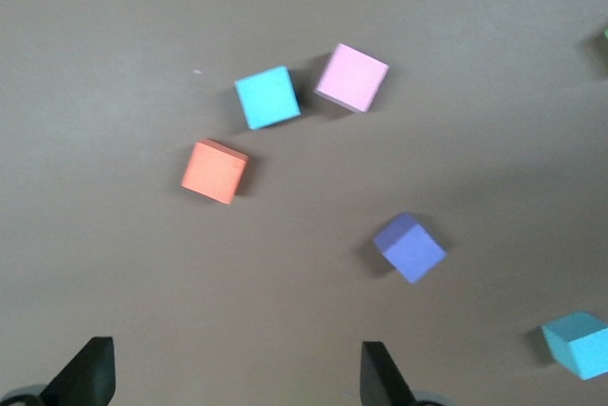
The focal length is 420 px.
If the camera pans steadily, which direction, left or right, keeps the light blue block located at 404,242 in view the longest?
Right.
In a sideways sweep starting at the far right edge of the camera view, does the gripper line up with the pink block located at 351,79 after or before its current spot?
Before.
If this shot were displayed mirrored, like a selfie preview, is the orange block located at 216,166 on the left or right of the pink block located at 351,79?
Right.
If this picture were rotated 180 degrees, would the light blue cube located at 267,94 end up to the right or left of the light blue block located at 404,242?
Right.
